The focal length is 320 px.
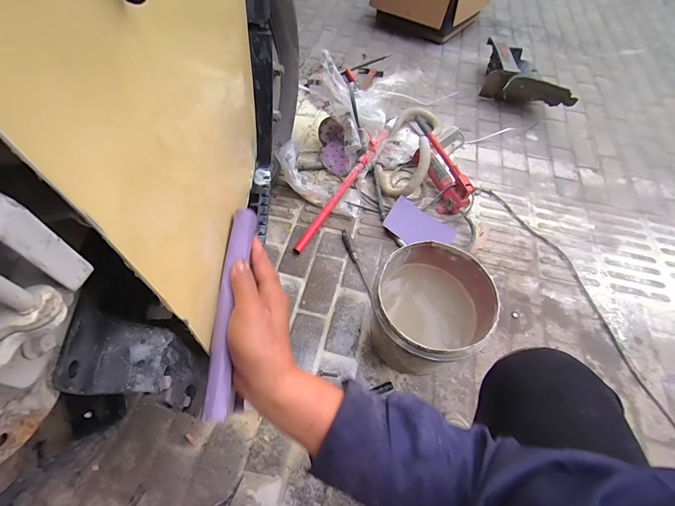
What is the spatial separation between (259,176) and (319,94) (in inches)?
29.53

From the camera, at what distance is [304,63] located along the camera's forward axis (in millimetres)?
1729

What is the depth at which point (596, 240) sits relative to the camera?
110.8 cm

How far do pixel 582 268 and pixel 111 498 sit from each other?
1.384 metres

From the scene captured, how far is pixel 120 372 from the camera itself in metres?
0.265

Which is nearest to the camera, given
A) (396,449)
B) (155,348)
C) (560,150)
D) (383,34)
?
(155,348)

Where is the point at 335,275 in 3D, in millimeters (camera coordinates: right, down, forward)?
(-8, 70, 1004)

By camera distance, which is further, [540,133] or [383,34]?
[383,34]

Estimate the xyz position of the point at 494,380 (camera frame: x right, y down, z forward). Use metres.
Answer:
(0.200, 0.162, 0.414)

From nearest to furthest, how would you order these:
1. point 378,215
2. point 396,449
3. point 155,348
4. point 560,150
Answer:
1. point 155,348
2. point 396,449
3. point 378,215
4. point 560,150

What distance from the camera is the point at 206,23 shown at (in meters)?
0.437

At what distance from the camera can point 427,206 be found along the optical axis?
1.171 metres

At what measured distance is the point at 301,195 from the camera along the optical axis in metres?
1.146

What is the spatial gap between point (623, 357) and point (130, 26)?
1192 mm

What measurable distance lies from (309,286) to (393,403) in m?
0.648

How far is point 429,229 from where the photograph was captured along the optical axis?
1.095 m

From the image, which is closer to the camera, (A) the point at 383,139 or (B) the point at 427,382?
(B) the point at 427,382

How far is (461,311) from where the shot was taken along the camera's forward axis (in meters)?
0.827

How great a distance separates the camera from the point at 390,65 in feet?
5.781

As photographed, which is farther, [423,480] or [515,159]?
[515,159]

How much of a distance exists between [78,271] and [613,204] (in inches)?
64.12

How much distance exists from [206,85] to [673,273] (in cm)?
140.0

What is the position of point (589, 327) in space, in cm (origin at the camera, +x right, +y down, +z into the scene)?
(71.1, 20.9, 91.5)
